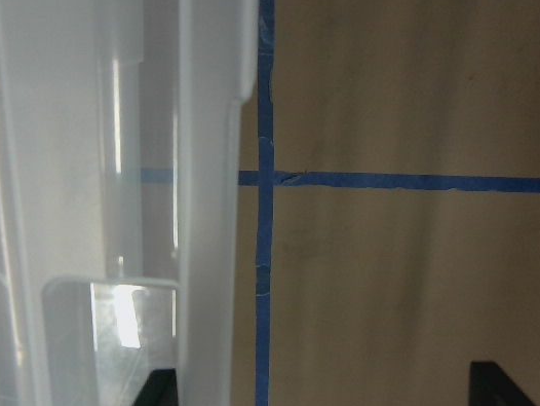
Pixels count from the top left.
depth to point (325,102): 295 millimeters
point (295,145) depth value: 304 millimeters
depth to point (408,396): 356 millimeters
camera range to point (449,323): 336 millimeters
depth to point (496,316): 332 millimeters
